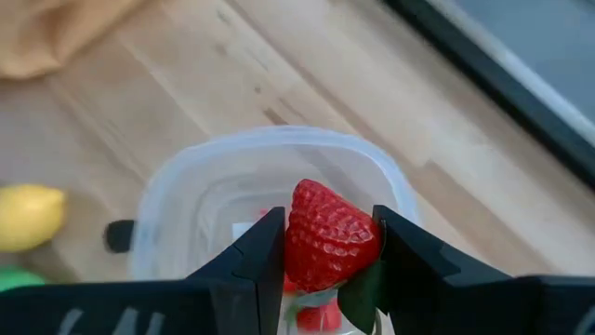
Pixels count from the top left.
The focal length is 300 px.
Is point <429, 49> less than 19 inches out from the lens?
Yes.
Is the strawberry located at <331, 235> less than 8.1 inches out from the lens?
Yes.
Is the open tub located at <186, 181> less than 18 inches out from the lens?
Yes.
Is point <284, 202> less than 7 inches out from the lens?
No.
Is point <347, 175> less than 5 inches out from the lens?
No.
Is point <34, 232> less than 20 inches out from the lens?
Yes.
